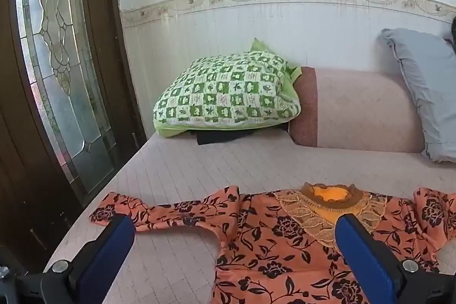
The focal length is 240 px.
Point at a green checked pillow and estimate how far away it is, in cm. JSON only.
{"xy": [226, 94], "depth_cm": 69.0}
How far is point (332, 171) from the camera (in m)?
0.640
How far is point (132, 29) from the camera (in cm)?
105.2
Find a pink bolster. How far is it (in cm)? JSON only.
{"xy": [354, 110], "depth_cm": 73.4}
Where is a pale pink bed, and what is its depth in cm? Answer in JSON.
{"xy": [172, 175], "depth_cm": 66.8}
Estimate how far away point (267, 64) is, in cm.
73.7
